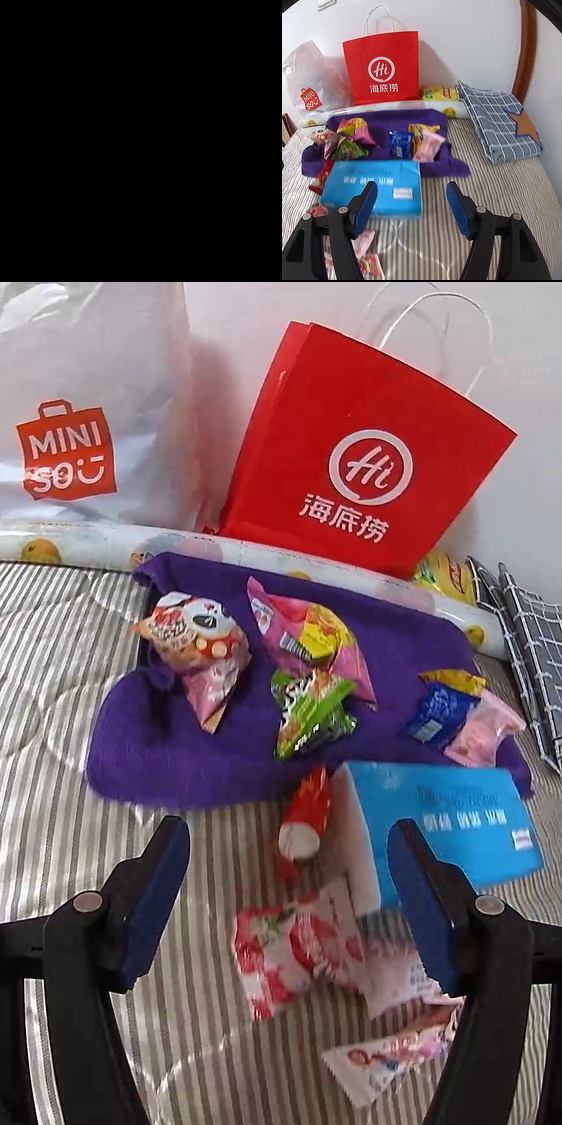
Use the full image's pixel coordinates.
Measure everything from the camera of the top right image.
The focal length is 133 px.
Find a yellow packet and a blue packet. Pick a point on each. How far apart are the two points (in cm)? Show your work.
Yellow packet: at (420, 129), depth ≈ 28.7 cm
Blue packet: at (400, 143), depth ≈ 26.6 cm
Gap in the image plane ≈ 5.3 cm
Depth gap = 28.7 - 26.6 = 2.1 cm
Total distance = sqrt(gap in the image plane^2 + depth gap^2) = sqrt(5.3^2 + 2.1^2) = 5.7 cm
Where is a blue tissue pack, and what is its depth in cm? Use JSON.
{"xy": [392, 204], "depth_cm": 16.2}
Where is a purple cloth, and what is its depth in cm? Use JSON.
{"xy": [383, 127], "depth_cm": 37.4}
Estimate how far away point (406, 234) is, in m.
0.18
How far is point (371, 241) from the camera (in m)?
0.16
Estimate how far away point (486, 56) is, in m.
0.37
